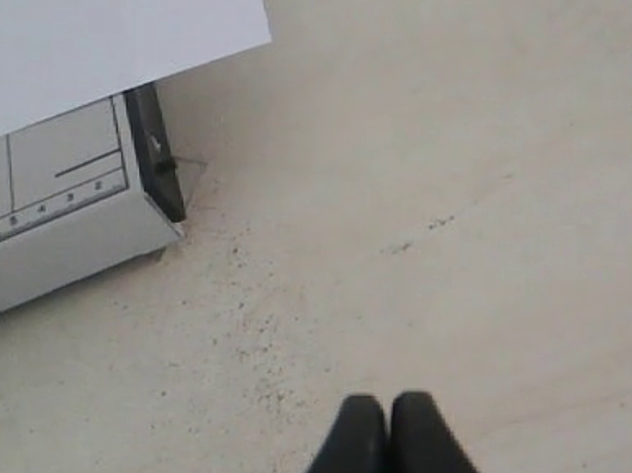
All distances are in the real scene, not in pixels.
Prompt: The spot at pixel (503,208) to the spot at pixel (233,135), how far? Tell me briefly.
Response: Close to 4.5 in.

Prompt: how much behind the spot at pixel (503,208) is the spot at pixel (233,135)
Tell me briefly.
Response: The gap is 2.1 in.

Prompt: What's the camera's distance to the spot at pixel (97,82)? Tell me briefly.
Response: The depth is 11.8 in.

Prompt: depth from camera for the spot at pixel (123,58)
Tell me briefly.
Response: The depth is 11.9 in.

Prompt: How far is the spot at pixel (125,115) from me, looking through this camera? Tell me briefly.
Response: 11.3 in or so.

